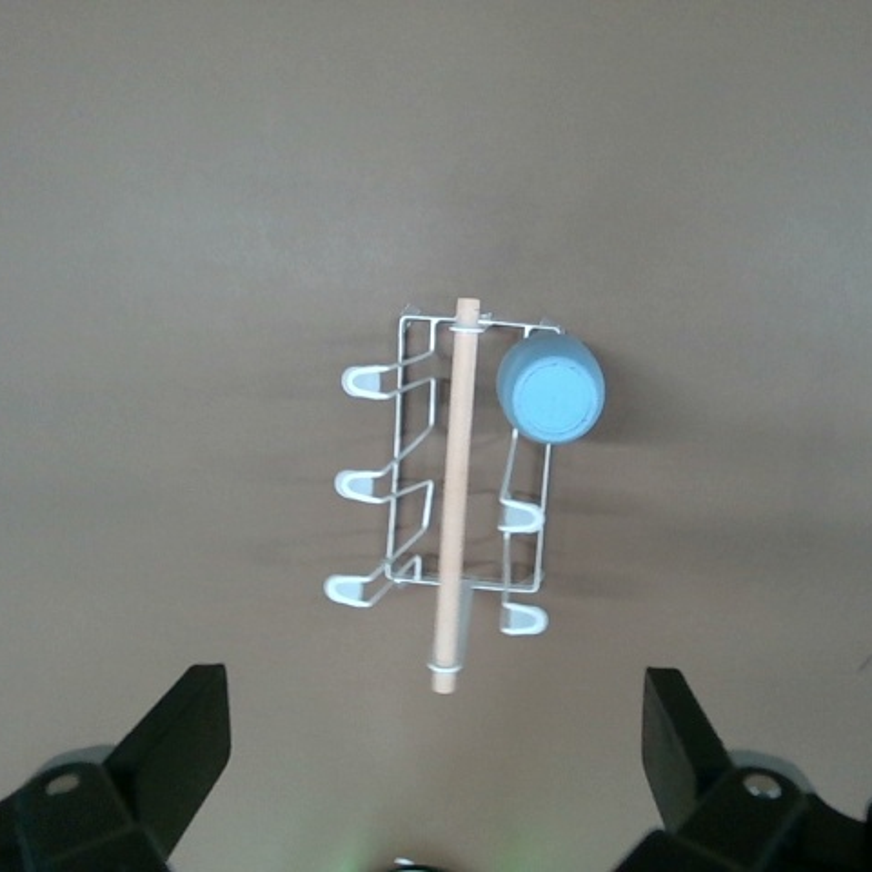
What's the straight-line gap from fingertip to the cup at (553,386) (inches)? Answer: ~11.2 inches
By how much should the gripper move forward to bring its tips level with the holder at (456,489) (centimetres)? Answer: ~26.4 centimetres
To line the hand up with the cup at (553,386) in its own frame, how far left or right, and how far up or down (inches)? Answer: right by 2.1 inches, then up by 2.9 inches
